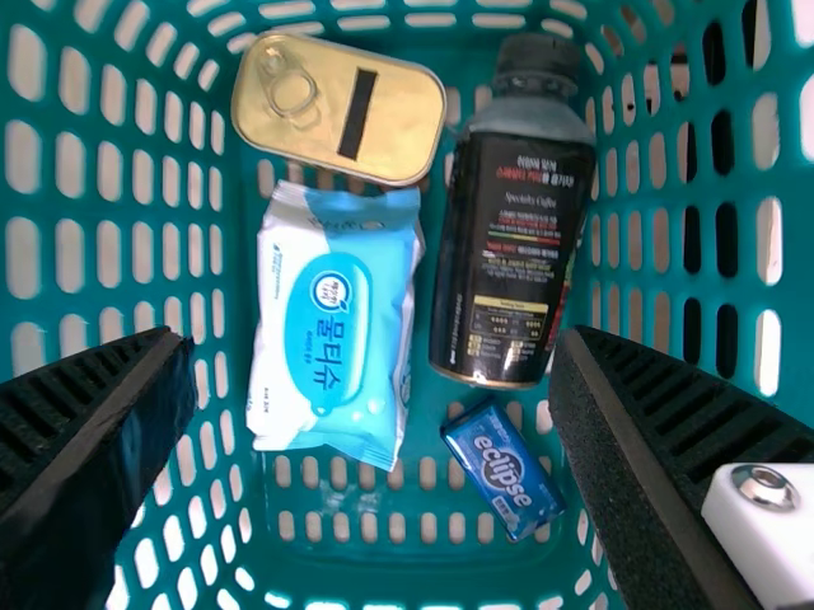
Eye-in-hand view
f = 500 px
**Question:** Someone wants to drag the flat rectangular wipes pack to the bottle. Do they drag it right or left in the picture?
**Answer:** Right

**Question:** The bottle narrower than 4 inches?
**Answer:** Yes

